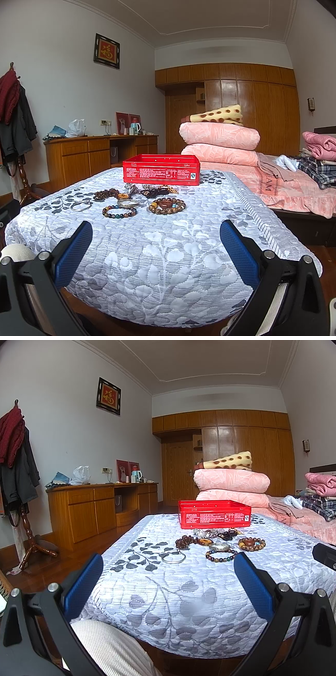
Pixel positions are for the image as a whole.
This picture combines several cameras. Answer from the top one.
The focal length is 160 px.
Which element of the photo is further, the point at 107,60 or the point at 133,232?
the point at 107,60

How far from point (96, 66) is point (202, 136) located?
231.7cm

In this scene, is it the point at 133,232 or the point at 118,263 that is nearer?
the point at 118,263

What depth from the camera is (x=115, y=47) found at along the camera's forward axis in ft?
7.879

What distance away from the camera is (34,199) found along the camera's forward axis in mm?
1209

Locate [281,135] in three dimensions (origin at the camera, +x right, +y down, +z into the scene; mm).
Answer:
(2542, -761, 2828)

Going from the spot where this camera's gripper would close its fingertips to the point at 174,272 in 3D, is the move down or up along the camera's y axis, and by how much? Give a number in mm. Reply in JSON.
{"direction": "down", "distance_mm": 82}

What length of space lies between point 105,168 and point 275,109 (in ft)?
11.858

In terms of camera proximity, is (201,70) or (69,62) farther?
(201,70)

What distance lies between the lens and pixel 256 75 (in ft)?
9.207

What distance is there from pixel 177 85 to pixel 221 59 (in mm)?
1405

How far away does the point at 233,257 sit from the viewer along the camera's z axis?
0.084 metres

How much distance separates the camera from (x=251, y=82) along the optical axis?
2896 millimetres

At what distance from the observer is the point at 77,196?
361 millimetres

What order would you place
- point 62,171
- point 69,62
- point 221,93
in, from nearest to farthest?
point 62,171, point 69,62, point 221,93

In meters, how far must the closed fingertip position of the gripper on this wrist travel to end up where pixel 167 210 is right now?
0.182

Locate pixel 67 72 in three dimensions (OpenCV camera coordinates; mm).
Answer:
(-1426, -1429, 1673)

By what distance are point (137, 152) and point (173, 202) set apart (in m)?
2.464

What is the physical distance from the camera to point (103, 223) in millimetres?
246

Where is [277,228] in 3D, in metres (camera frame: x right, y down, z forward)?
(0.194, 0.101, 0.214)

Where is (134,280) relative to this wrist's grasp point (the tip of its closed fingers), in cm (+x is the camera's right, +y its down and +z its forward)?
(-3.2, 10.0, 3.4)

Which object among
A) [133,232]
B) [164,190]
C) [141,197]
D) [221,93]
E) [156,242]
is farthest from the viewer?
[221,93]

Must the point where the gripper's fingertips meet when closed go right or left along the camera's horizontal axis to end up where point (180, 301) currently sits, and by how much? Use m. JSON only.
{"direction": "right", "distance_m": 0.027}

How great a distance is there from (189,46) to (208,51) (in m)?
0.566

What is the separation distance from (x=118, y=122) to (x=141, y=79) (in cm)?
136.3

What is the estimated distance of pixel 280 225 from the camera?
0.223 metres

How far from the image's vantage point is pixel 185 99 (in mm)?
4192
